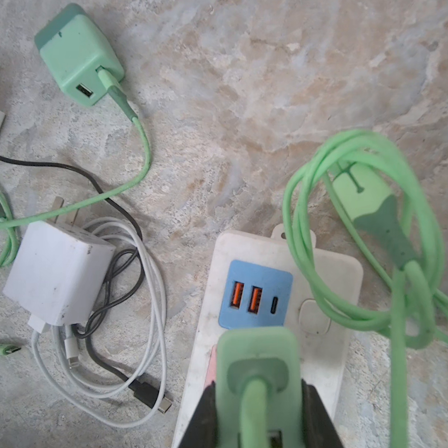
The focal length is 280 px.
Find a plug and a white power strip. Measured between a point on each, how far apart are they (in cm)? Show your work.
Plug: pixel (72, 44), depth ≈ 18.6 cm
White power strip: pixel (251, 259), depth ≈ 14.6 cm
Difference in the image plane ≈ 18.0 cm
Depth difference = 18.6 − 14.6 = 4.0 cm
Distance = √(difference in the image plane² + depth difference²) = √(18.0² + 4.0²) = 18.4 cm
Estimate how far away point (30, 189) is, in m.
0.216
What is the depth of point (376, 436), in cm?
15.5
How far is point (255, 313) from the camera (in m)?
0.142
